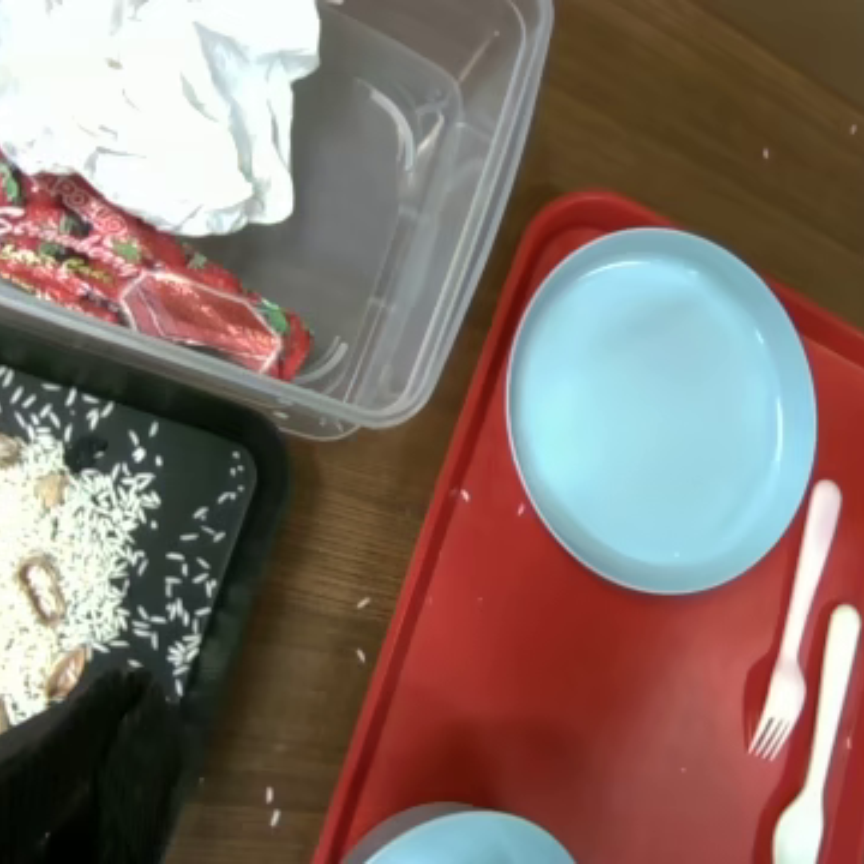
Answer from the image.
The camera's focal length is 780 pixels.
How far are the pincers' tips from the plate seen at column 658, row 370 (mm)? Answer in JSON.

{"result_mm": 326}

